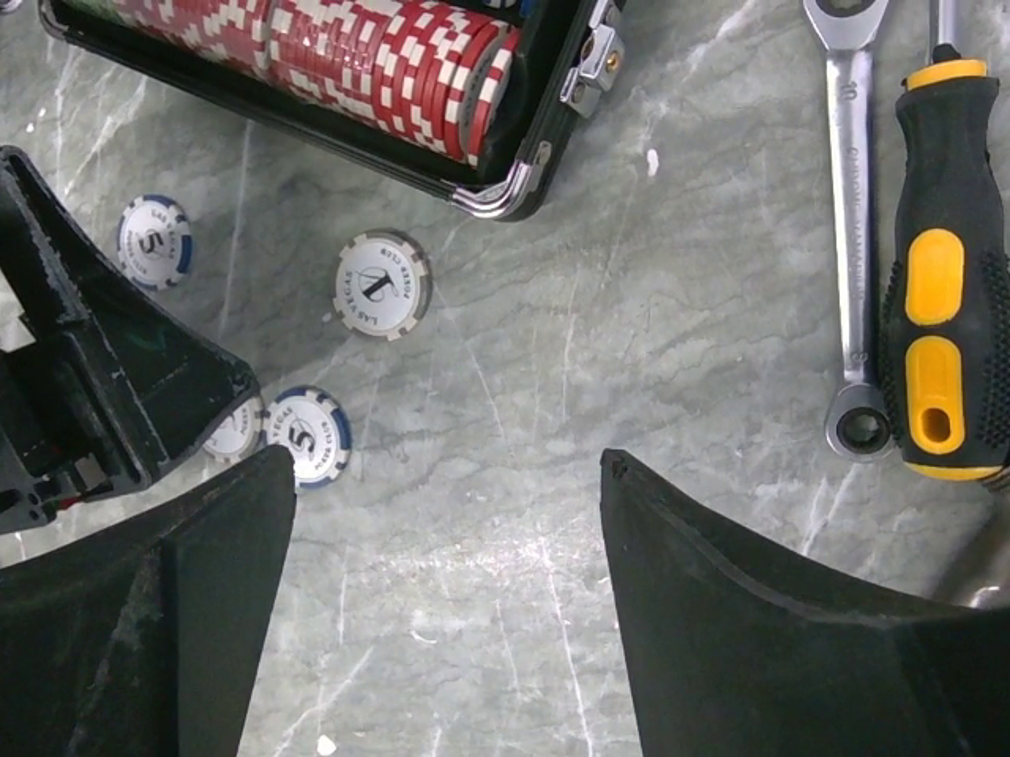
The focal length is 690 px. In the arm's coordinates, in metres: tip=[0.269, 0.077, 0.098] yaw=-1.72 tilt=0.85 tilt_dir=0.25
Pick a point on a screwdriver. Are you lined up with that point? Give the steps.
Screwdriver: at (952, 319)
Where the gripper would land if lowered straight down: (562, 403)
Error right in the picture ~ 0.104 m
Error up in the picture ~ 0.031 m
Picture right, in the arm's axes = (cos(yaw), sin(yaw)) = (cos(-1.72), sin(-1.72)) = (-0.149, -0.989)
Picture up, in the arm's axes = (-sin(yaw), cos(yaw)) = (0.989, -0.149)
Move = error right * picture right + error up * picture up = 0.104 * (-0.149, -0.989) + 0.031 * (0.989, -0.149) = (0.015, -0.107) m
Target = tip + move = (0.269, 0.077) + (0.015, -0.107) = (0.284, -0.030) m
Distance to move = sqrt(0.015**2 + (-0.107)**2) = 0.108 m
Lined up (within 0.02 m)? 0.108 >= 0.02, so no
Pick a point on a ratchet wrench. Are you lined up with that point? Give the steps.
Ratchet wrench: at (854, 248)
Where the gripper would land if lowered straight down: (562, 403)
Error right in the picture ~ 0.085 m
Error up in the picture ~ 0.049 m
Picture right, in the arm's axes = (cos(yaw), sin(yaw)) = (cos(-1.72), sin(-1.72)) = (-0.149, -0.989)
Picture up, in the arm's axes = (-sin(yaw), cos(yaw)) = (0.989, -0.149)
Move = error right * picture right + error up * picture up = 0.085 * (-0.149, -0.989) + 0.049 * (0.989, -0.149) = (0.036, -0.091) m
Target = tip + move = (0.269, 0.077) + (0.036, -0.091) = (0.305, -0.014) m
Distance to move = sqrt(0.036**2 + (-0.091)**2) = 0.098 m
Lined up (within 0.02 m)? 0.098 >= 0.02, so no
